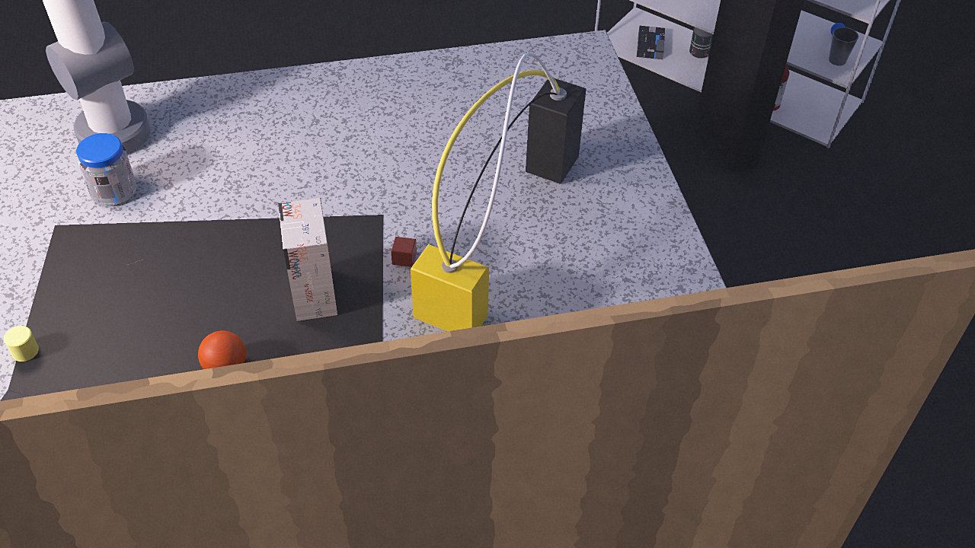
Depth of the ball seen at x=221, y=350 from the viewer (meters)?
1.49 m
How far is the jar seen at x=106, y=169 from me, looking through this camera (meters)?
1.70 m
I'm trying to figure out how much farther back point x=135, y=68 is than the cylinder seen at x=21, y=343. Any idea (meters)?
1.80 m
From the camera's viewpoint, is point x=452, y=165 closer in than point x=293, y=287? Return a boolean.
false
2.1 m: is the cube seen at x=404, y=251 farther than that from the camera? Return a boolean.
false
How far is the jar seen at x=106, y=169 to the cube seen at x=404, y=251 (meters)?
0.50 m
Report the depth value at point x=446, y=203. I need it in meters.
1.78 m
